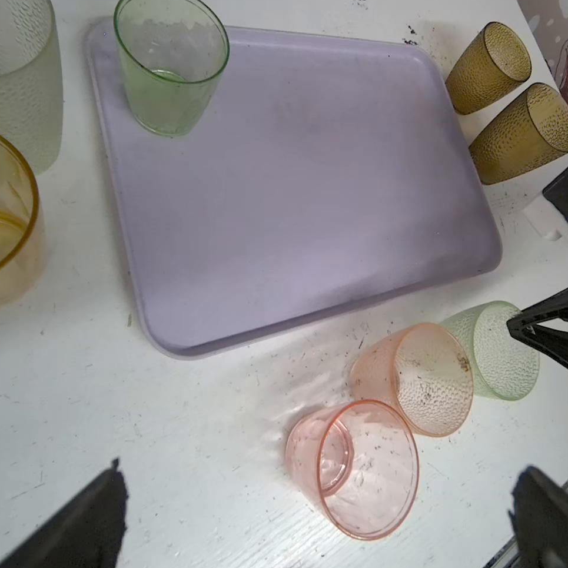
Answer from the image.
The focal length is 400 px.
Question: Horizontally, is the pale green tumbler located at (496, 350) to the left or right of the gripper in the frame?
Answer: Right.

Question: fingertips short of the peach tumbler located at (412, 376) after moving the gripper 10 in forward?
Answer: No.

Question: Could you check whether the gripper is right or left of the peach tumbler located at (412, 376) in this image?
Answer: Left.

